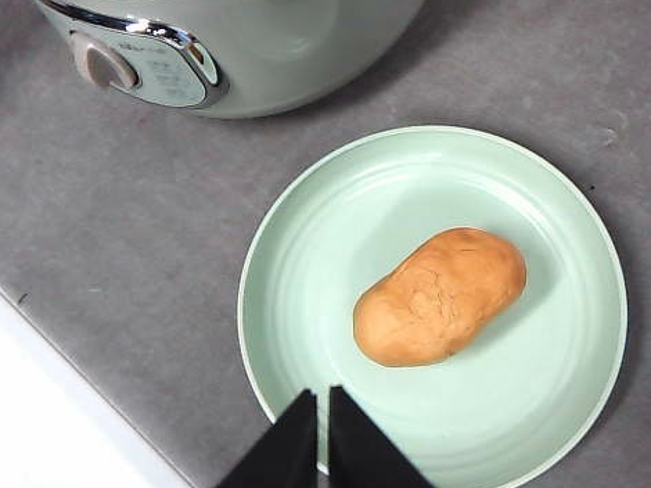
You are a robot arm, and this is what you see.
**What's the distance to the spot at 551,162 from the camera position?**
Somewhere near 0.361 meters.

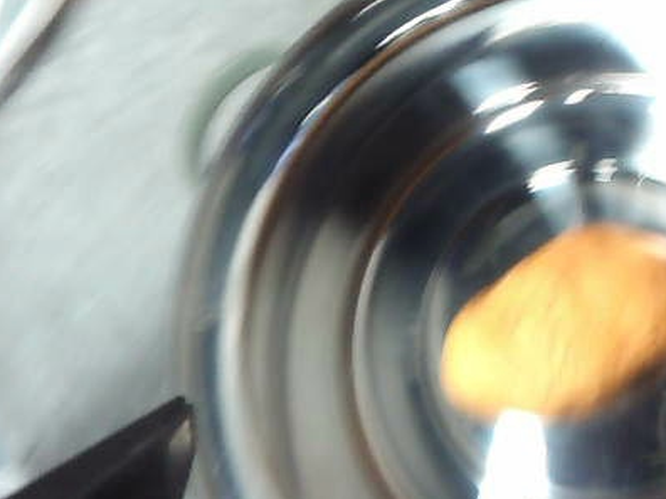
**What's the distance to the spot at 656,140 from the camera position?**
Somewhere near 0.264 meters.

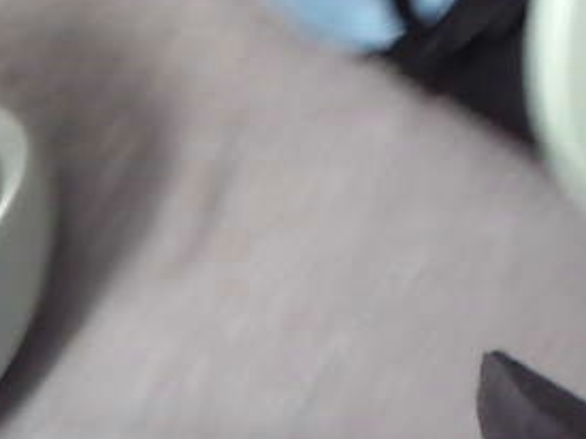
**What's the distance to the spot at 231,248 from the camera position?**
Somewhere near 0.476 meters.

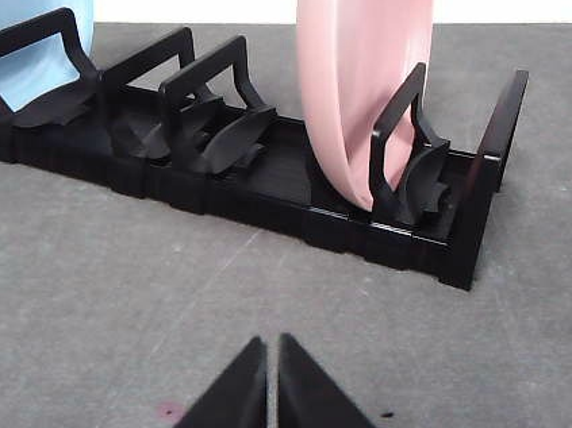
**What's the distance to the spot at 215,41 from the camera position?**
Somewhere near 0.648 meters.

